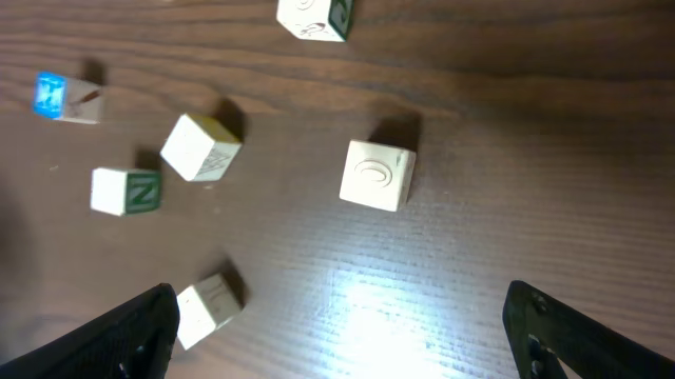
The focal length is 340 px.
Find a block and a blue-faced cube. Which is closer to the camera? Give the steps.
Block: pixel (381, 163), depth ≈ 16.6 cm
Blue-faced cube: pixel (69, 98), depth ≈ 25.0 cm
Comparison: 16.6 < 25.0
Closer: block
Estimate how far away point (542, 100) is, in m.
0.167
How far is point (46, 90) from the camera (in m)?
0.251
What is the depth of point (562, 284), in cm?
16.7
